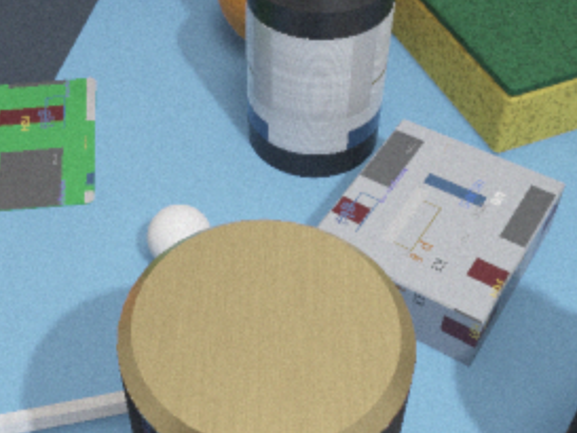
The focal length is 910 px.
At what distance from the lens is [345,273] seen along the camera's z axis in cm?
24.0

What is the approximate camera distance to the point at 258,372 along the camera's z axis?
22.0 centimetres

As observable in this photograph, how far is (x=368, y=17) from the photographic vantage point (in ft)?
1.155

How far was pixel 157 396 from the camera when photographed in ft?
0.705

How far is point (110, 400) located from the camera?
1.074 feet

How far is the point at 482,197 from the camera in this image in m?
0.368

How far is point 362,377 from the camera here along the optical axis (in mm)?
221

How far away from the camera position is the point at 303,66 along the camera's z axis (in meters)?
0.363

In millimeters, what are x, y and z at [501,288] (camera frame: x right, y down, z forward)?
(75, 25, 340)

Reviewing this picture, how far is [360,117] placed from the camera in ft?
1.287
